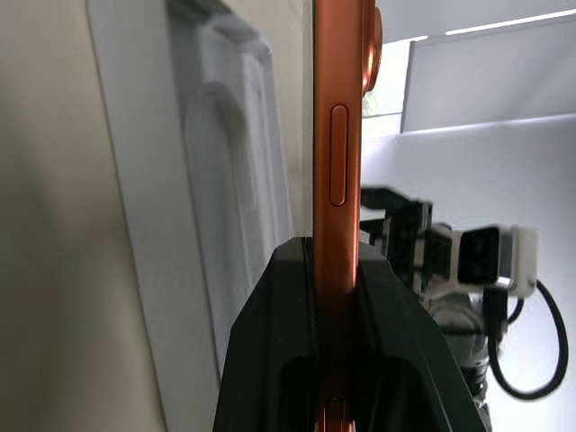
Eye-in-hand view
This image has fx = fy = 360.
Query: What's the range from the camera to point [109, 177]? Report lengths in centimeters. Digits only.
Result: 10.2
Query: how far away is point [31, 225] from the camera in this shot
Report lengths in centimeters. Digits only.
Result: 7.9
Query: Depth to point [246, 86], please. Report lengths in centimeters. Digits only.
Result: 21.2
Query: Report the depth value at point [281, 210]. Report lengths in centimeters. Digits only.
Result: 25.7
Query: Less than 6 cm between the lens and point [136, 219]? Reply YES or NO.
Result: NO
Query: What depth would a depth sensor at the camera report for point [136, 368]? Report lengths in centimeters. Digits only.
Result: 10.8
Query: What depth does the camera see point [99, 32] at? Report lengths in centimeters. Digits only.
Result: 10.0
